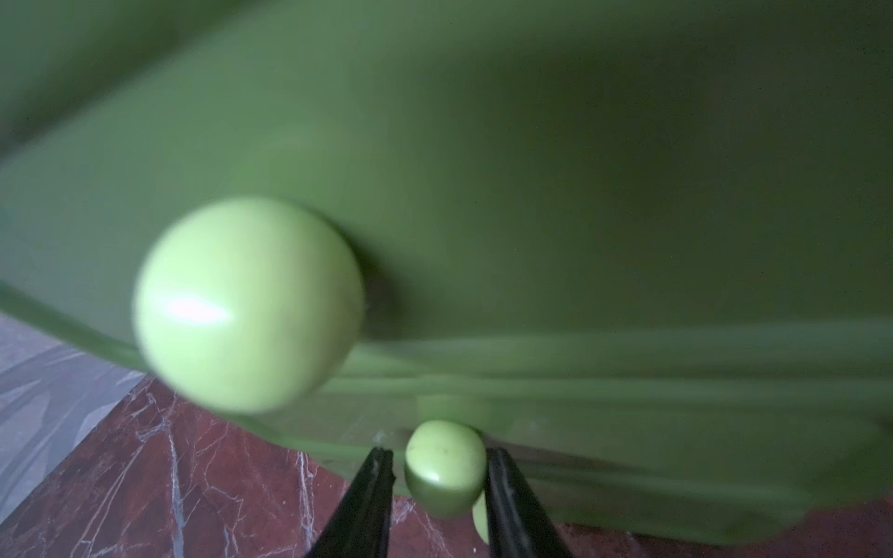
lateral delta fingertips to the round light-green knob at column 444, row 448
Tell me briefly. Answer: Close to 2 millimetres to the right.
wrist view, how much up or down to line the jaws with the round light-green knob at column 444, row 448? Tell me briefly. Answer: Approximately 14 millimetres up.
